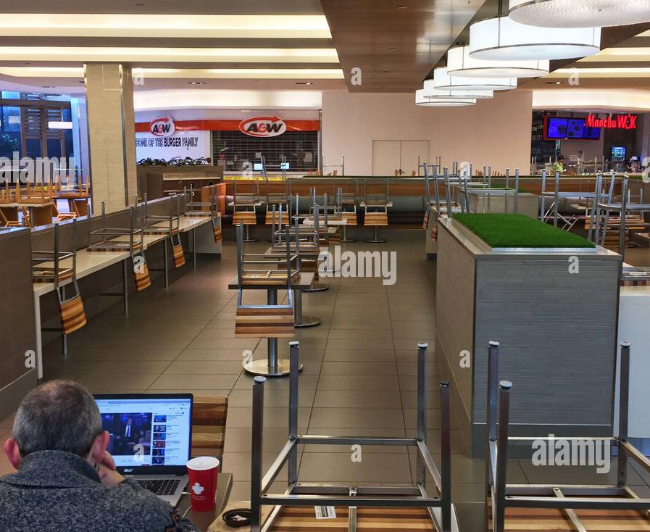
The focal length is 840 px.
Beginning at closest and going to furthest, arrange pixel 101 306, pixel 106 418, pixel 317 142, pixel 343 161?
pixel 106 418 < pixel 101 306 < pixel 343 161 < pixel 317 142

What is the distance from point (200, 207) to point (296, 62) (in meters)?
3.38

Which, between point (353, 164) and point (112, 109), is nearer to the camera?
point (112, 109)

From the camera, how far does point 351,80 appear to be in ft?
45.8

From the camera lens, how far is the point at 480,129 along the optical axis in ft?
65.1

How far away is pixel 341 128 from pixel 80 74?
6466 mm

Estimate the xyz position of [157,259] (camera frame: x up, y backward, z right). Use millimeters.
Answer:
(80, -11374, -2252)

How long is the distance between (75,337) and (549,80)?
478 inches

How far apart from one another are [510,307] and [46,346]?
14.2 feet

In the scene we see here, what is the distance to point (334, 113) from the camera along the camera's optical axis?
19932 millimetres

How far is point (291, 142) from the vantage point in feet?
84.6

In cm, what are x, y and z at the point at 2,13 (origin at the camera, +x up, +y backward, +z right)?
(261, -891, -334)

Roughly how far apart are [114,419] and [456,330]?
9.67 ft

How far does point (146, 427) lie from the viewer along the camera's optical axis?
7.98 feet

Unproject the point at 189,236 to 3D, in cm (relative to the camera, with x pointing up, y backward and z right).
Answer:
(44, -1265, -203)

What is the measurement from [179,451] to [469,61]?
5017 mm

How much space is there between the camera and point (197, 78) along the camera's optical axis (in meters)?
16.4

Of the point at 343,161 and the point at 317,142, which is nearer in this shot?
the point at 343,161

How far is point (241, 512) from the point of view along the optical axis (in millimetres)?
2158

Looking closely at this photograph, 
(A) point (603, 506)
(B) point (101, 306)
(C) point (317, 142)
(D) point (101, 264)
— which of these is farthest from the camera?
(C) point (317, 142)

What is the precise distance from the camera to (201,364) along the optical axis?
633cm

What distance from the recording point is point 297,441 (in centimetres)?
232

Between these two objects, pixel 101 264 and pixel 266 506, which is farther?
pixel 101 264
